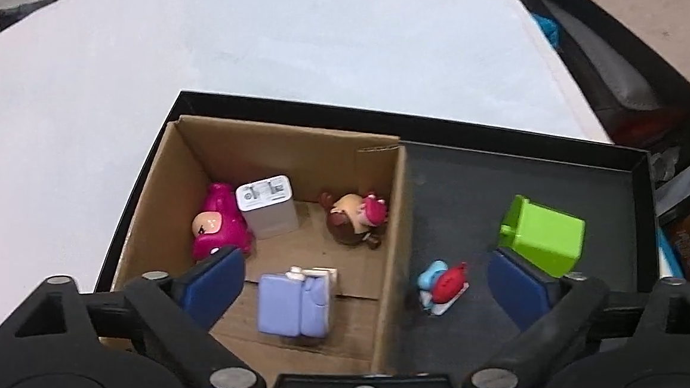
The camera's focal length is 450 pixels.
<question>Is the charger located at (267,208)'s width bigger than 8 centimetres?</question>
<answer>no</answer>
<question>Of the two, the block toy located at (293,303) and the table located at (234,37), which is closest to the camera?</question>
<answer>Closer: the block toy</answer>
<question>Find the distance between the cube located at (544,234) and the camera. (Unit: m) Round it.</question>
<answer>0.26 metres.</answer>
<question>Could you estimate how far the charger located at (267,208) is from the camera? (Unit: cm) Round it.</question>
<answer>It's 27 centimetres away.</answer>
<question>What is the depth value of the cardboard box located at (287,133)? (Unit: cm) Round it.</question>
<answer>Looks like 26 centimetres.</answer>
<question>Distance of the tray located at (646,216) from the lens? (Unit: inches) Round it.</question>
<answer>Roughly 11 inches.</answer>
